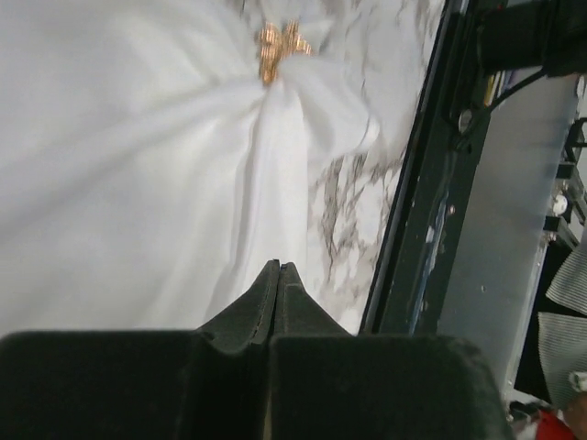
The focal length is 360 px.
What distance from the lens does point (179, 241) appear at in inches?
7.38

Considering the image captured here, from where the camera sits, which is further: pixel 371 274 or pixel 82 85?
pixel 371 274

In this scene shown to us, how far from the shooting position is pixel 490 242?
0.518m

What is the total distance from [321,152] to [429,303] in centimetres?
26.7

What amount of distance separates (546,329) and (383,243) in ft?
2.436

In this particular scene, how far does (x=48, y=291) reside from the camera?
15.3cm

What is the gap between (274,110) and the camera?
0.661ft

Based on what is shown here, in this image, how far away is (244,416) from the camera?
0.199ft

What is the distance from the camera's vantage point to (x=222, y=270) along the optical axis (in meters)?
0.212

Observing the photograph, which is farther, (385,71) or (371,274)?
(371,274)

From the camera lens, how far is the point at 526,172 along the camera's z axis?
58.8cm

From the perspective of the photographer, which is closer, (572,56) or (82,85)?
(82,85)

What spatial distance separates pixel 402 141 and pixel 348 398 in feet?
1.060

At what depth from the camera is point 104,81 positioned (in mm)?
155

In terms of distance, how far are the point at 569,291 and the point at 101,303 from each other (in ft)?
3.231

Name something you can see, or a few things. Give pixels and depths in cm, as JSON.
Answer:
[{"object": "garment", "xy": [138, 183], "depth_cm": 16.9}]

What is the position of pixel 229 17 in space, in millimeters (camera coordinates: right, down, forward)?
(-36, -112, 194)

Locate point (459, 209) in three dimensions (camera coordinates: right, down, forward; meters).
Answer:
(0.195, -0.018, 0.425)
